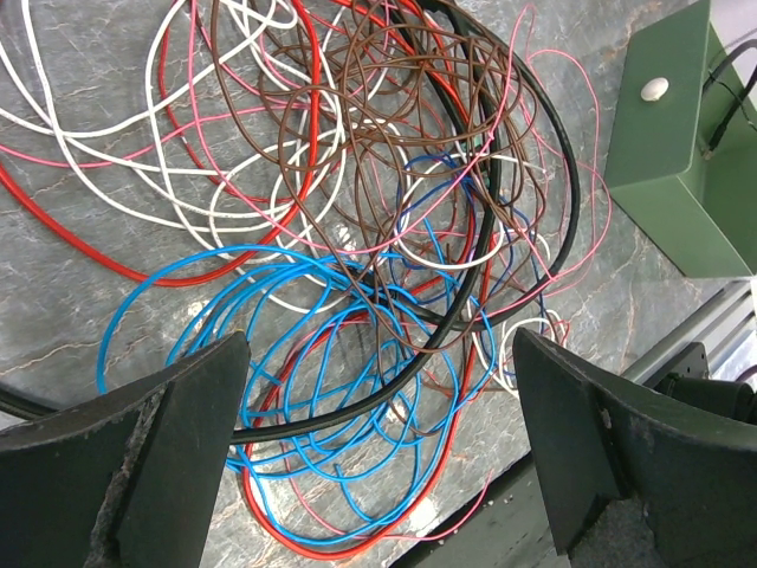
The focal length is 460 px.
Question: How far forward of the tool tip is the green box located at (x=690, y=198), along the tool axis? I need it in cm.
Answer: roughly 20.9 centimeters

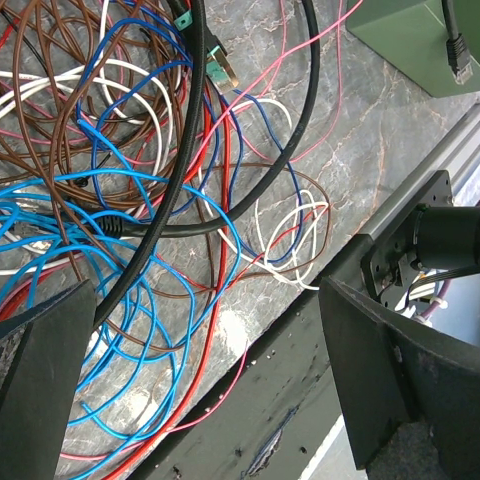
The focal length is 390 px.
Question: How far forward of the tool tip is the green box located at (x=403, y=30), along the tool axis? I need it in cm.
Answer: roughly 24.4 centimeters

